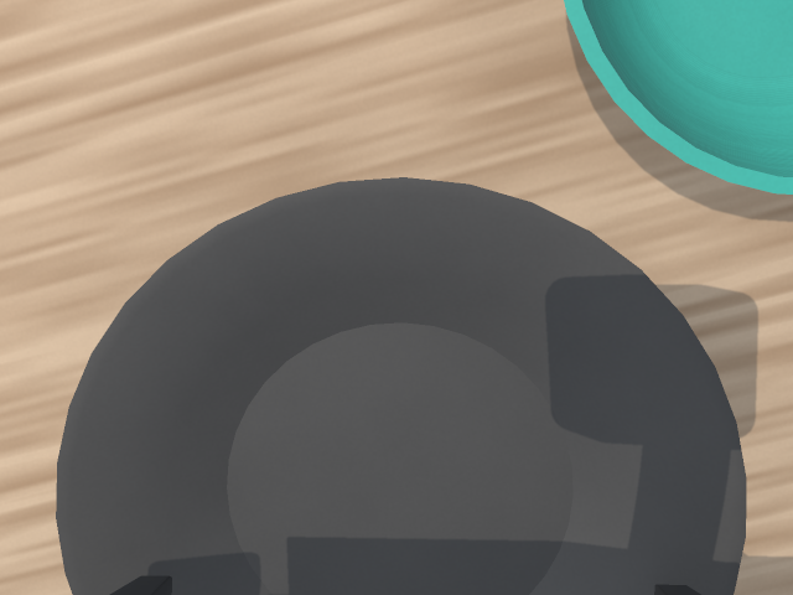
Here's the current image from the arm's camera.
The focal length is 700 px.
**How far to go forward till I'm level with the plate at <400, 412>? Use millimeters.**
The axial distance from the jaws to the plate at <400, 412> is 11 millimeters.

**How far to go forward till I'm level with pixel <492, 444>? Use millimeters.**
The axial distance from the jaws to pixel <492, 444> is 12 millimeters.

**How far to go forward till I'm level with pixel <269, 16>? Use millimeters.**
The axial distance from the jaws to pixel <269, 16> is 10 millimeters.

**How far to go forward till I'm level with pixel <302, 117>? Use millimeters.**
The axial distance from the jaws to pixel <302, 117> is 11 millimeters.

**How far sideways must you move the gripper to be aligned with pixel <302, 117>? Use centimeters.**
Compared with the fingertips, pixel <302, 117> sits off to the side by 2.4 centimeters left.

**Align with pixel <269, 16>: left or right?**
Relative to my fingers, pixel <269, 16> is on my left.

